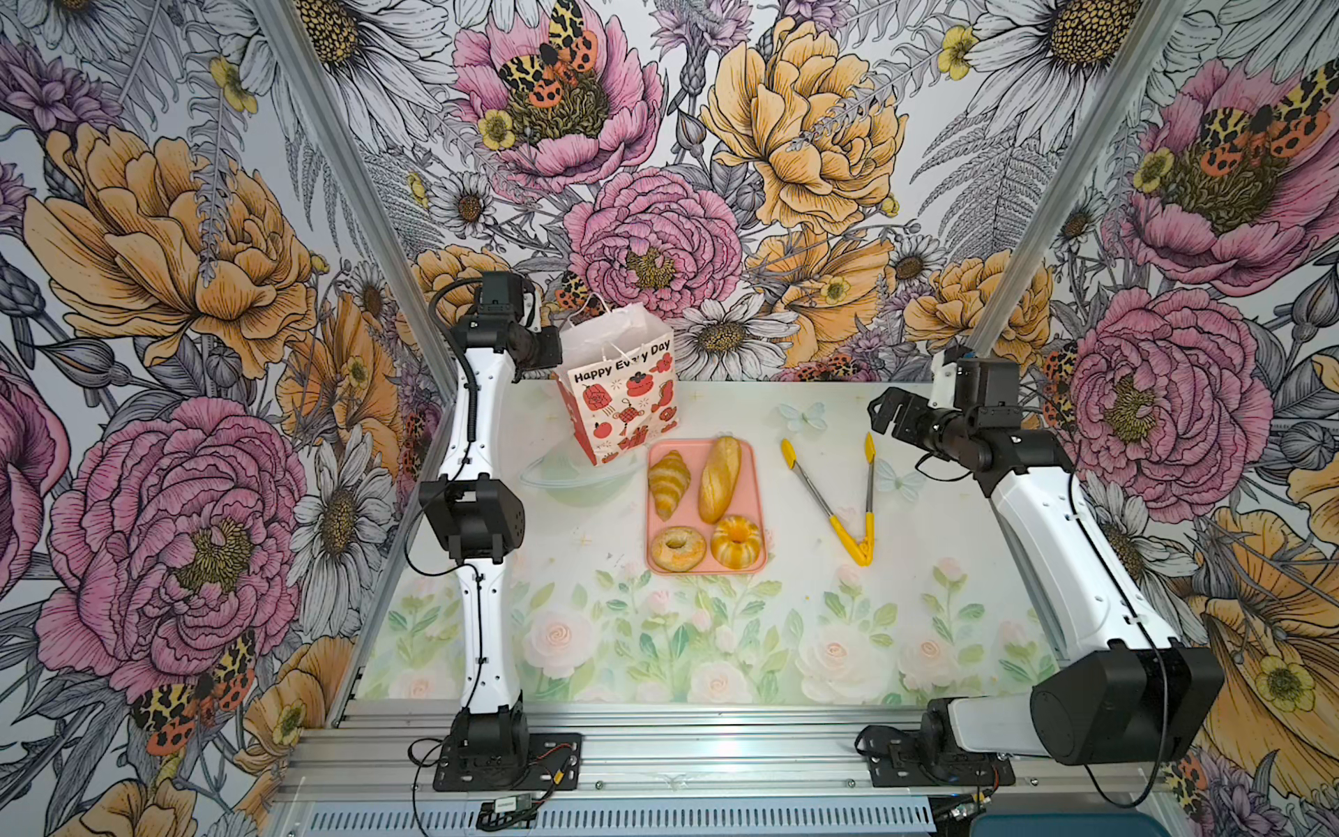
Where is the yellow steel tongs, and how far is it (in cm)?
(864, 551), 94.5 cm
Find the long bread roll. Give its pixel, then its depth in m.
(722, 464), 1.043 m
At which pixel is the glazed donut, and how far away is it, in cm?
(674, 549), 93.3 cm
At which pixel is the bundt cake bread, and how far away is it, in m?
(736, 541), 0.944 m
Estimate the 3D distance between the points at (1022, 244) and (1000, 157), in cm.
18.2
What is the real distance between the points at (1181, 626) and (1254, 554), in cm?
15.0
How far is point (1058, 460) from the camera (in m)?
0.53
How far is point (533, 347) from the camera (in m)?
0.83
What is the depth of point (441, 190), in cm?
92.1
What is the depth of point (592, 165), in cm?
89.6
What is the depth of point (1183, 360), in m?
0.71
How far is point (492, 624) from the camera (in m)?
0.65
